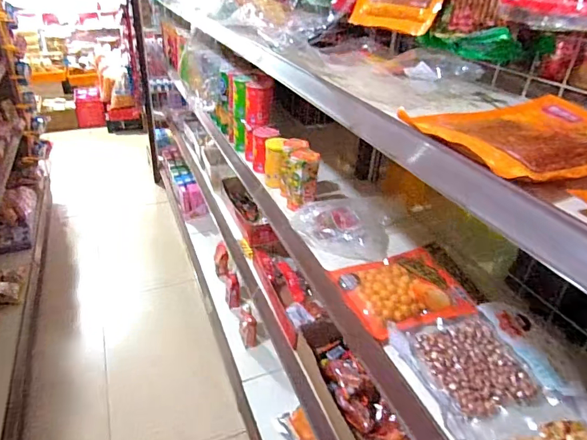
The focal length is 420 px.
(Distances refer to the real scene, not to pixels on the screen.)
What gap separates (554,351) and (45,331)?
199.8 centimetres

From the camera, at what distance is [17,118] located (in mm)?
2187

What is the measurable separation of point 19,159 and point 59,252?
0.61m

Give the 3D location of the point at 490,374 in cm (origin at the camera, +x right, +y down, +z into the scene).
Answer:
(27.9, 21.9, 63.9)

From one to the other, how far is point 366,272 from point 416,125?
14.72 inches

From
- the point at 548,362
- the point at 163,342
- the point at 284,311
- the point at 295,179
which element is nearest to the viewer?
the point at 548,362

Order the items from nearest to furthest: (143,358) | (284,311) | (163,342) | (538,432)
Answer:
(538,432) → (284,311) → (143,358) → (163,342)

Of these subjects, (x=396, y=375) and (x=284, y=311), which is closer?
(x=396, y=375)

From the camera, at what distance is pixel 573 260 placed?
13.29 inches

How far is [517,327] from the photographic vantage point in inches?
27.91

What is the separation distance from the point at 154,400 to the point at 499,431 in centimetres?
132.3

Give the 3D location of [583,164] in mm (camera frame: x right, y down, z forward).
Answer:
(293, -58, 443)

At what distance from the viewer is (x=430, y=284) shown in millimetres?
750

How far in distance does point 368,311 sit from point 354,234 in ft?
0.57

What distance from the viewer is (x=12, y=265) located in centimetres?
180.0

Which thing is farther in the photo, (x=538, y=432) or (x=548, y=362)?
(x=548, y=362)

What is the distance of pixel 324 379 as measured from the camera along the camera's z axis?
3.264 feet

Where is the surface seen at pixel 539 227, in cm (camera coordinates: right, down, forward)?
(20.3, 0.4, 36.4)

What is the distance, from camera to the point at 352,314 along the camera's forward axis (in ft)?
2.31

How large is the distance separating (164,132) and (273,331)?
2034 mm

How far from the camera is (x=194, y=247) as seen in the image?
207.7cm

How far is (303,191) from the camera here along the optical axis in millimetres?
956

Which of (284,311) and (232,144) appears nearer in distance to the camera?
(284,311)
